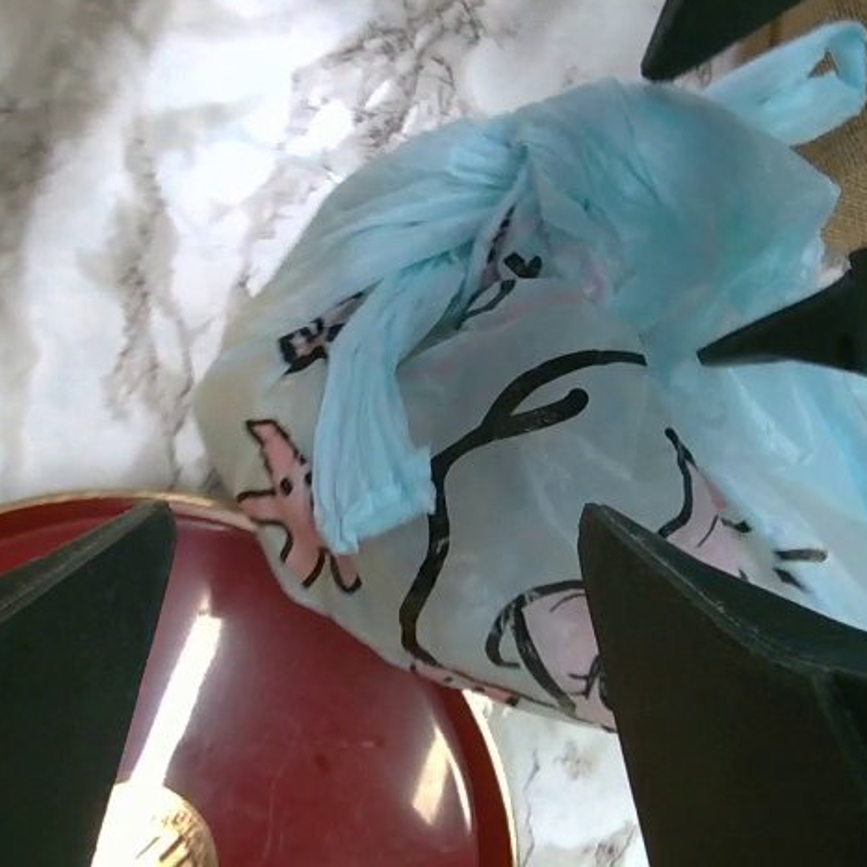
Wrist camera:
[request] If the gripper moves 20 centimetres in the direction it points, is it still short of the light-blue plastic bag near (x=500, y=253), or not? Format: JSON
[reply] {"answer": false}
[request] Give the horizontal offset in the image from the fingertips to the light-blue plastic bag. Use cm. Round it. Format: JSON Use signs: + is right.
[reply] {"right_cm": 3}
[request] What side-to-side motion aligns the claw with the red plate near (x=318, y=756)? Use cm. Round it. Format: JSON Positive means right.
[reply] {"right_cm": -3}
